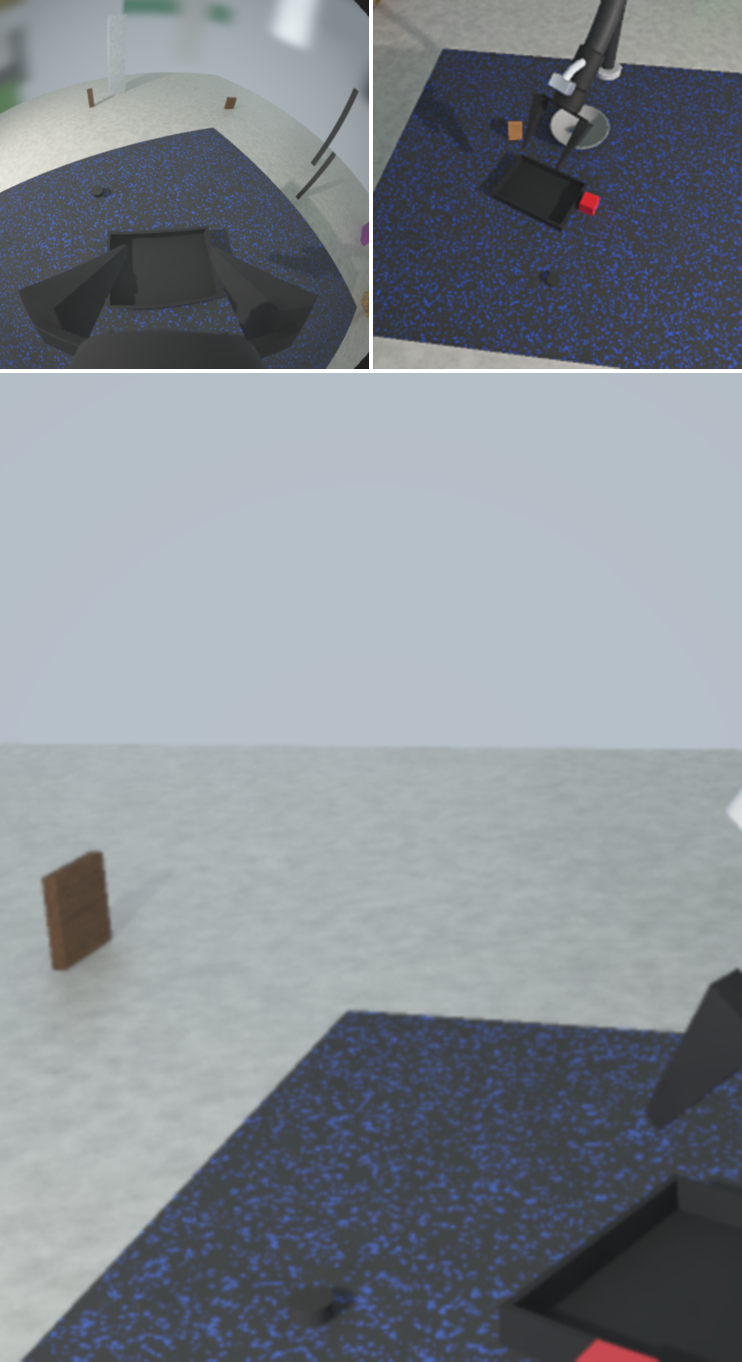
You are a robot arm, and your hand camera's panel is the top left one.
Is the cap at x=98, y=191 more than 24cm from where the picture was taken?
yep
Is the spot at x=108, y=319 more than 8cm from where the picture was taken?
yep
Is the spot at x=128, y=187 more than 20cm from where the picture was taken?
yep
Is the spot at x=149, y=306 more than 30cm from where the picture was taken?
nope
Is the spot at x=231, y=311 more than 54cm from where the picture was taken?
nope
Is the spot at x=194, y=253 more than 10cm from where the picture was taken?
yep
